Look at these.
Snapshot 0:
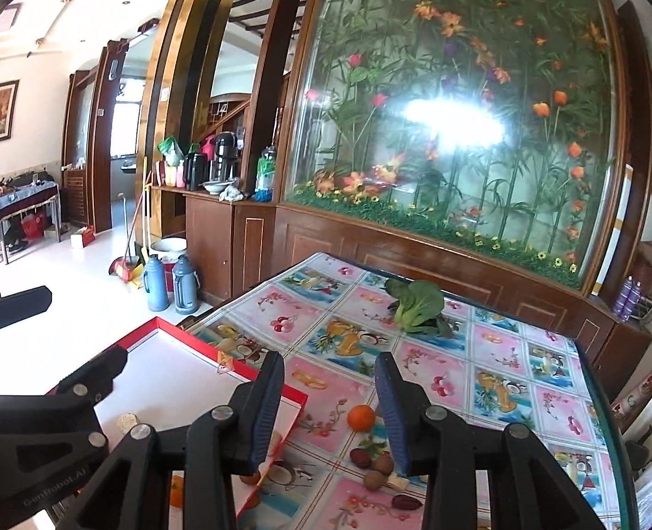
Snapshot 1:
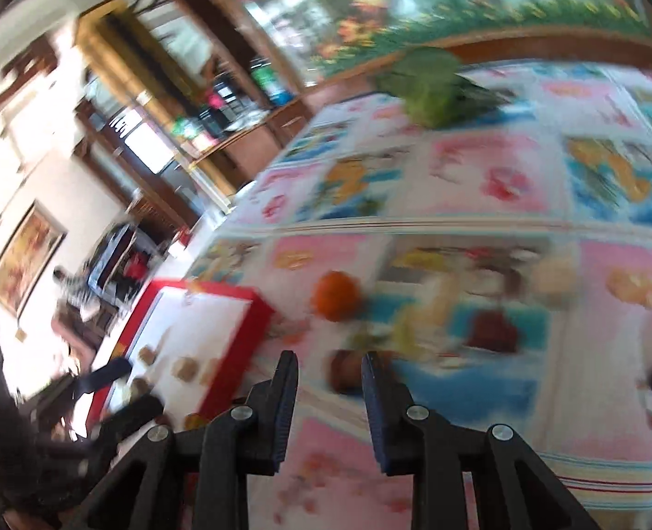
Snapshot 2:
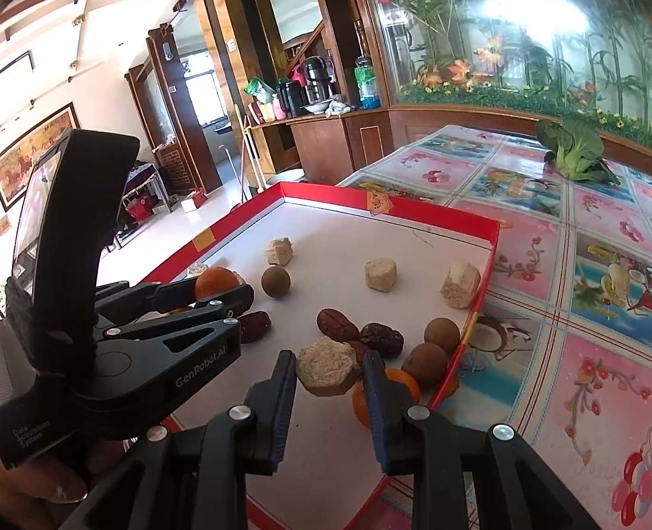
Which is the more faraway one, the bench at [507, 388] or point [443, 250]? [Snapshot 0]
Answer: Point [443, 250].
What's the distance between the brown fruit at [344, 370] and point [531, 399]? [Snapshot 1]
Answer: 0.3 ft.
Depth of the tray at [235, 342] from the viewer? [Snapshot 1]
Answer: 0.7 ft.
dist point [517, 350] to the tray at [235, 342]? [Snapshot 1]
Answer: 0.6 ft.
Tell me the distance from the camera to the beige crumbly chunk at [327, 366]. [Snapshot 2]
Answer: 0.4 ft.
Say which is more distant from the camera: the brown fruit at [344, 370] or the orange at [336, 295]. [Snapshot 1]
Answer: The orange.
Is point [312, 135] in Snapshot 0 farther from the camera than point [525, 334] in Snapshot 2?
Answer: Yes.
